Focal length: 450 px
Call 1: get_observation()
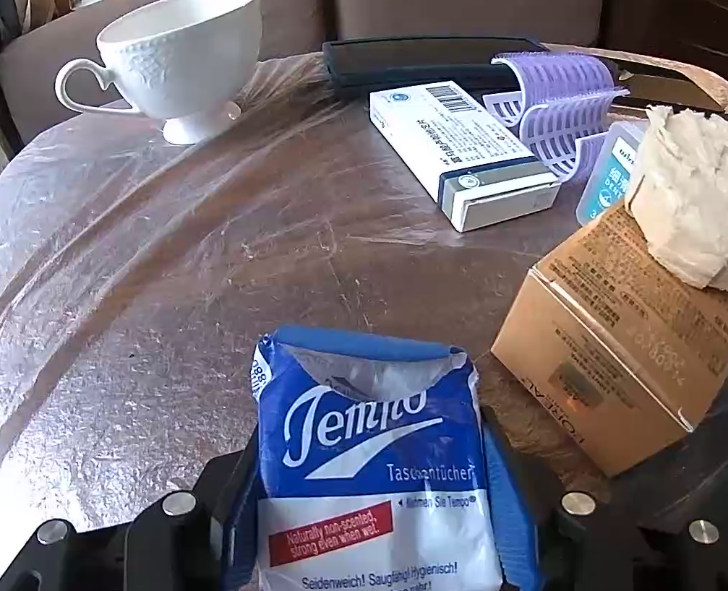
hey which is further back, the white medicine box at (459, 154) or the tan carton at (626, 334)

Probably the white medicine box.

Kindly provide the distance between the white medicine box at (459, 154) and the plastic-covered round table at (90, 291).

Looks like 16.7cm.

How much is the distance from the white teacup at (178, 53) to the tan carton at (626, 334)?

Straight line: 19.9cm.

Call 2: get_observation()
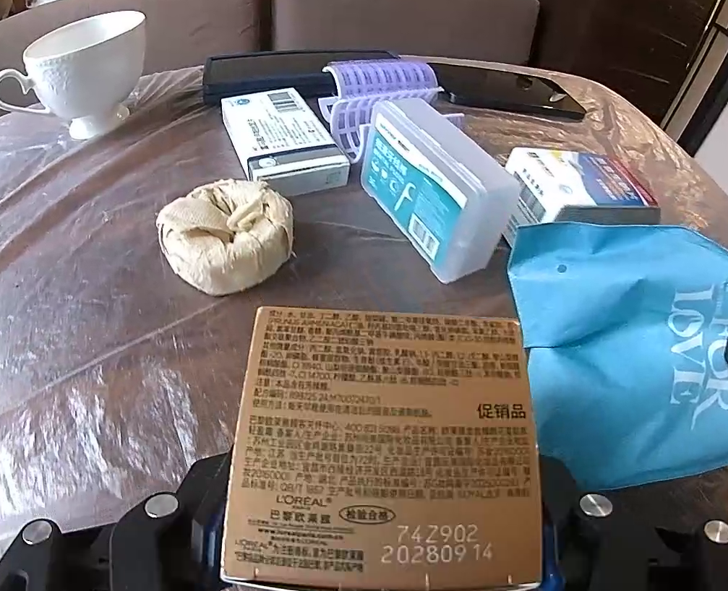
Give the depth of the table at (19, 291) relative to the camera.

Roughly 17.1cm.

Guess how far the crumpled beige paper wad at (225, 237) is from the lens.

Close to 18.3cm.

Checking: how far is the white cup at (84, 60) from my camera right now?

It's about 19.6cm away.

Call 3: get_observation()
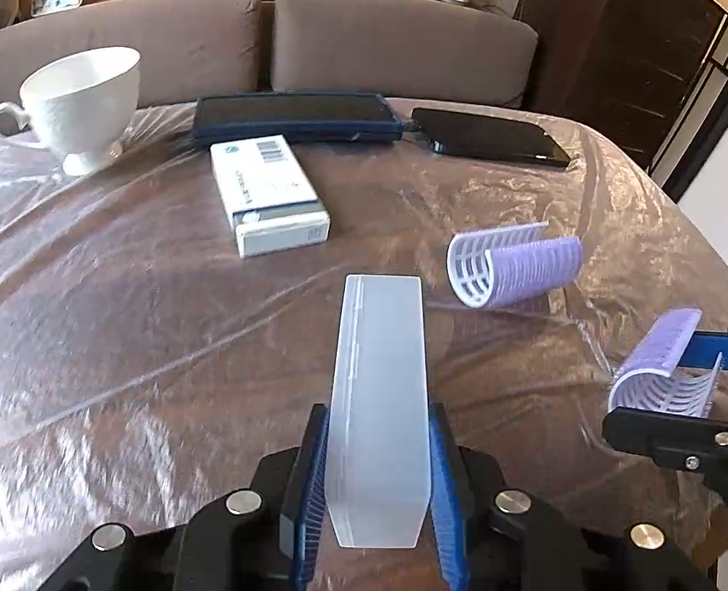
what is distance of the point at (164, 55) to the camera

Its depth is about 104.8cm.

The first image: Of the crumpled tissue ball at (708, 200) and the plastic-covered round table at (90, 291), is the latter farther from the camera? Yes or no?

yes

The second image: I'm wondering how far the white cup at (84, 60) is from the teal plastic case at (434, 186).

I get 21.5cm.

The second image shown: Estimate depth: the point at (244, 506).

Roughly 6.9cm.

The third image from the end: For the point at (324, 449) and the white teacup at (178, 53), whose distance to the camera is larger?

My answer is the white teacup at (178, 53).

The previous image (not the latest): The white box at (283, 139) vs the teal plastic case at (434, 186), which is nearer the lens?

That would be the teal plastic case.

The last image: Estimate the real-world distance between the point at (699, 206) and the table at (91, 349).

approx 133.5cm

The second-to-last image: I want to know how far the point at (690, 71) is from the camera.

About 151.4cm from the camera.

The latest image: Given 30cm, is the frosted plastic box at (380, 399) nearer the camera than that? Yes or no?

yes

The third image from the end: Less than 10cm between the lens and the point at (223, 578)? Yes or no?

yes

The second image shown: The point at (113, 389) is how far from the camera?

Roughly 15.1cm.

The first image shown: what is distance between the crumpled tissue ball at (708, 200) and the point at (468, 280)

Somewhere around 9.3cm.

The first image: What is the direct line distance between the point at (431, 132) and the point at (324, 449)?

Straight line: 15.2cm.

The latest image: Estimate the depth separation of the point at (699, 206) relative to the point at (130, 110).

The gap is 71.6cm.

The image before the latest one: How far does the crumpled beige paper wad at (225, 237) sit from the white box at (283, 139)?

They're about 8.0cm apart.

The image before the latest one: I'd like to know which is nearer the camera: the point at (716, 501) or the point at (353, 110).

That's the point at (716, 501).

